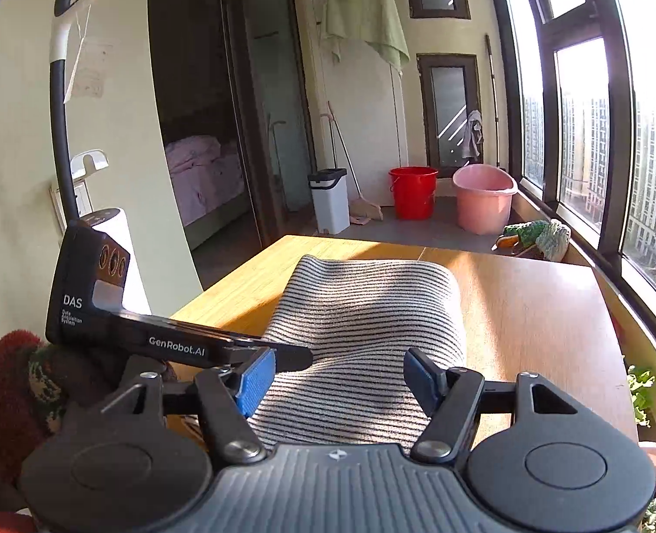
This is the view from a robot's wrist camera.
What is the distance between the camera and pixel x=346, y=127? Tell me briefly.
Its depth is about 2.22m.

how much further is pixel x=303, y=130 than pixel x=395, y=61 from the cam
Tell me briefly.
About 0.64m further away.

Which lies at the greater depth: pixel x=501, y=399 or pixel x=289, y=156? Tell me briefly.
Pixel x=289, y=156 is the farther one.

